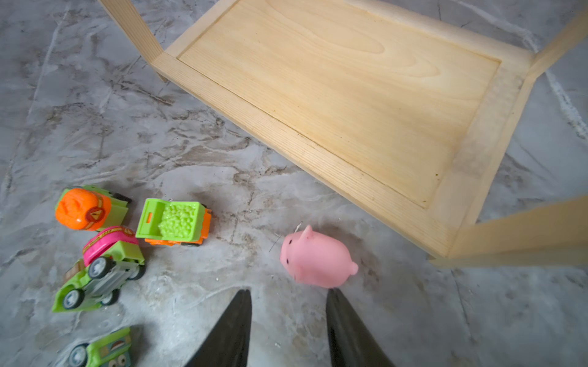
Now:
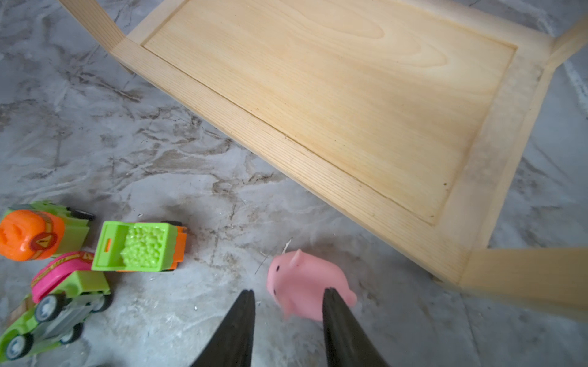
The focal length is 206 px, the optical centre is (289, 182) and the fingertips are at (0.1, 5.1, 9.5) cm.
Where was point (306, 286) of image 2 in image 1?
[315, 258]
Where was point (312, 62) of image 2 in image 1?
[322, 72]
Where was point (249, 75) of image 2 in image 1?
[267, 82]
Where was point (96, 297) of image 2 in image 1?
[134, 265]
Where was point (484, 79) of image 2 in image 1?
[472, 87]
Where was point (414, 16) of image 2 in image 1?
[410, 34]
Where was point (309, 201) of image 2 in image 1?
[318, 190]
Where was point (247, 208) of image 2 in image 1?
[263, 195]
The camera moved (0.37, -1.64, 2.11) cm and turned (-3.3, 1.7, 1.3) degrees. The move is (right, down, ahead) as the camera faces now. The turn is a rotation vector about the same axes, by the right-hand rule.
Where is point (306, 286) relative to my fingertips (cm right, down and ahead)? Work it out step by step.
Same point in image 1: (315, 258)
Lens distortion: small
With the camera's turn undone = (315, 258) rotated by (3.3, -1.7, -1.3) degrees = (310, 244)
Disparity in y = 244 - 286 = -42 px
Pixels from centre = 244 - 182 = 62 px
Depth = (focal length * move down - pixels from centre * move ahead) / disparity = (206 * (-1.64) - 62 * 2.11) / (-42) = (-337.84 - 130.82) / (-42) = -468.66 / (-42) = 11.2 cm
Right of the camera ~ 0.9 cm
Down from the camera ~ 5.3 cm
Offset = (right, down, depth) - fingertips = (0.9, 5.3, 11.2) - (0.1, 5.1, 9.5) = (0.8, 0.2, 1.7) cm
Between the fingers? maybe
